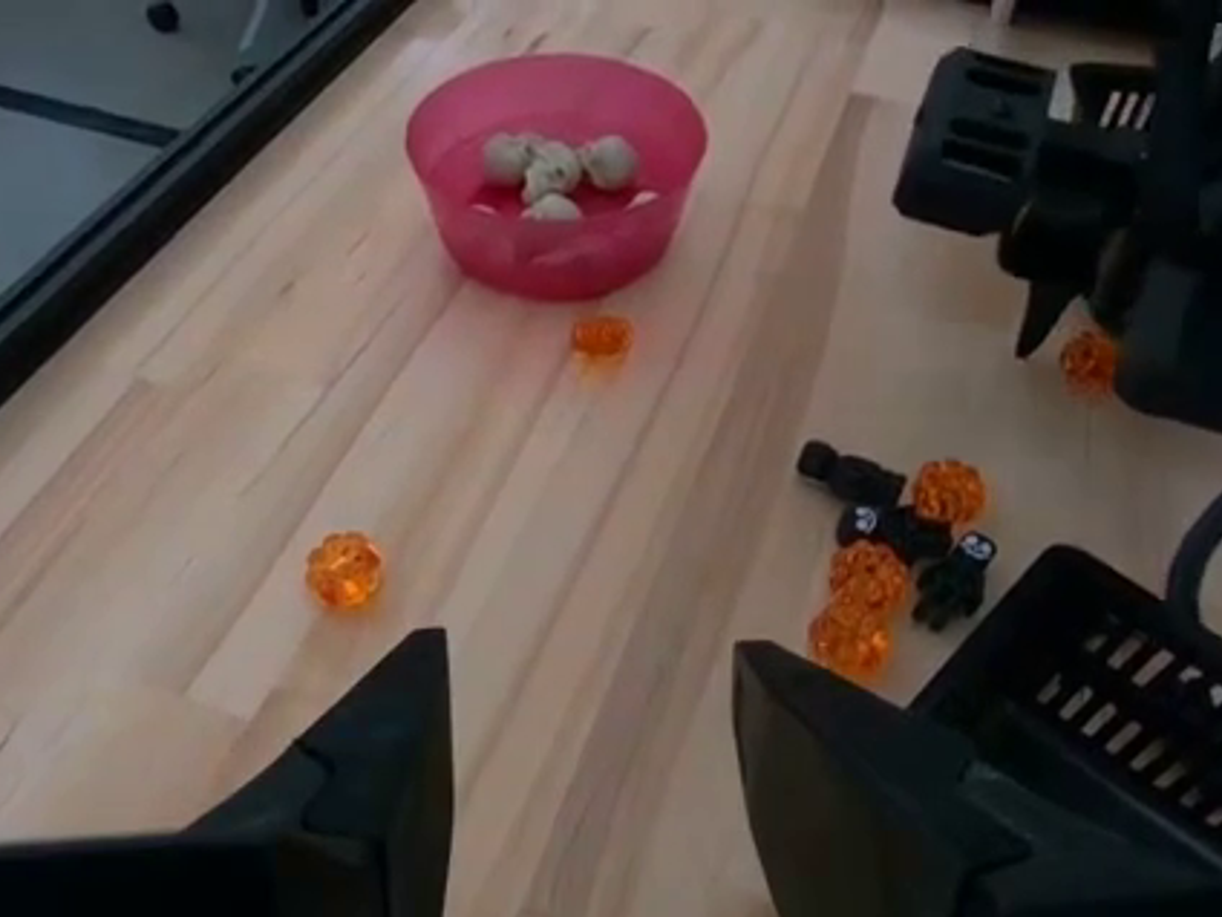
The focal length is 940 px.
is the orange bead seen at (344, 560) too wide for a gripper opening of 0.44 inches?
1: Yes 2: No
1
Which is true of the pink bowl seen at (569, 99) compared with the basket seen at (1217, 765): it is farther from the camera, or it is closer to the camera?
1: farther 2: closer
1
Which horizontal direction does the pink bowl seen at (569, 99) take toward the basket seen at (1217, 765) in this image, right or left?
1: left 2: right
2
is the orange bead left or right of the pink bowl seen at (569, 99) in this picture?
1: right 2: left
2
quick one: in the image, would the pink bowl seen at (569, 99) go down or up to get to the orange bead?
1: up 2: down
2
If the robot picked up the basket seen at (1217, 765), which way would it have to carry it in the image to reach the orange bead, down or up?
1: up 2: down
1
